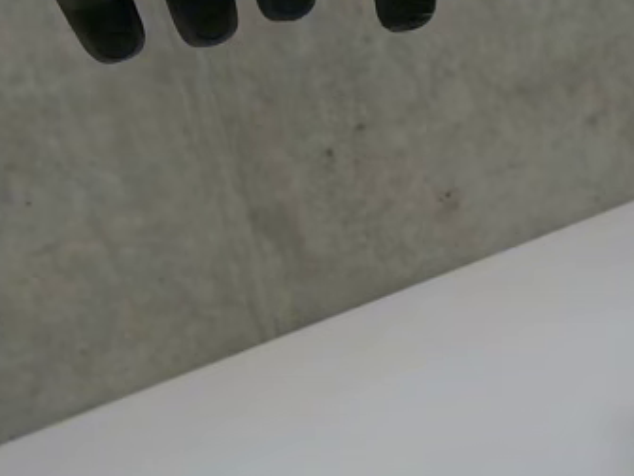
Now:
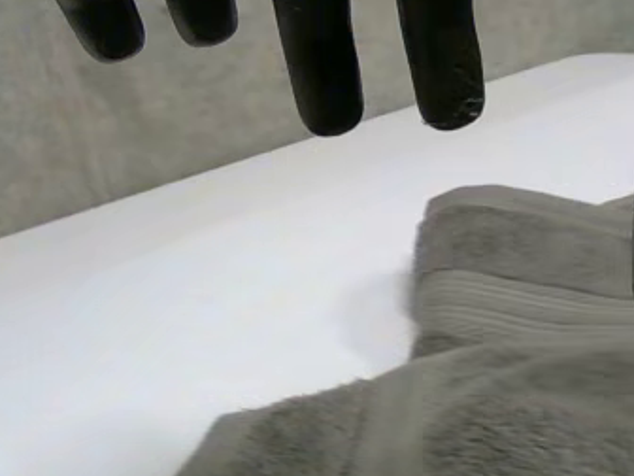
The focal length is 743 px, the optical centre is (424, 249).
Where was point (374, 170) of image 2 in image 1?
[535, 310]
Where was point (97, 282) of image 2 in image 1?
[266, 440]
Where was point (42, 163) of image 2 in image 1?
[216, 304]
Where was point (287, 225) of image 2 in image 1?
[450, 379]
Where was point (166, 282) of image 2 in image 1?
[333, 447]
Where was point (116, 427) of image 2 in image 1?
out of view
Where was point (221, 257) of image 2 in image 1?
[386, 418]
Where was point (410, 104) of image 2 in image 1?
[566, 223]
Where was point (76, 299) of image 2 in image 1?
[247, 461]
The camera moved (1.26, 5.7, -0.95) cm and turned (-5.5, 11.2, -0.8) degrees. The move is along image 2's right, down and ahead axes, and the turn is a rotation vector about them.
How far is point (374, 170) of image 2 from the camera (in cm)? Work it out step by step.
In image 1: (535, 310)
Lens distortion: small
Without the rotation = (535, 310) rotated by (5.5, -11.2, 0.8) degrees = (388, 239)
Parallax in y = 239 - 170 = 69 px
Pixels from centre = 239 - 249 = -10 px
Depth = (focal length * move down - pixels from centre * move ahead) / parallax = (743 * 5.7 - (-10) * (-0.95)) / 69 = (4235.1 - 9.5) / 69 = 4225.6 / 69 = 61.2 cm
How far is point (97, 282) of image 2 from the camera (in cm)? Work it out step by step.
In image 1: (266, 440)
Lens distortion: small
Without the rotation = (266, 440) rotated by (5.5, -11.2, 0.8) degrees = (108, 372)
Parallax in y = 372 - 282 = 90 px
Pixels from centre = 372 - 249 = 123 px
Depth = (focal length * move down - pixels from centre * move ahead) / parallax = (743 * 5.7 - 123 * (-0.95)) / 90 = (4235.1 - (-116.85)) / 90 = 4351.95 / 90 = 48.4 cm
